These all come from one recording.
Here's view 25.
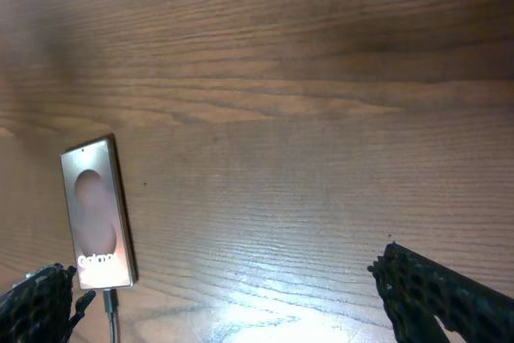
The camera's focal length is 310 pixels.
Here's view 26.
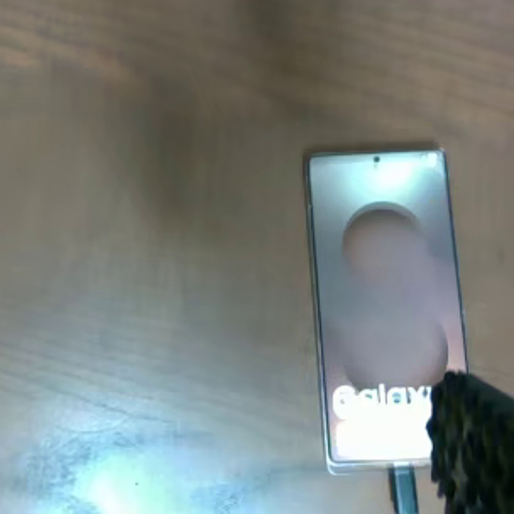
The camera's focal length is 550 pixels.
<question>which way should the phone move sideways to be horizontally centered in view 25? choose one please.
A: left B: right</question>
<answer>B</answer>
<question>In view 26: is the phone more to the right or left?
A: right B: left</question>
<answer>A</answer>
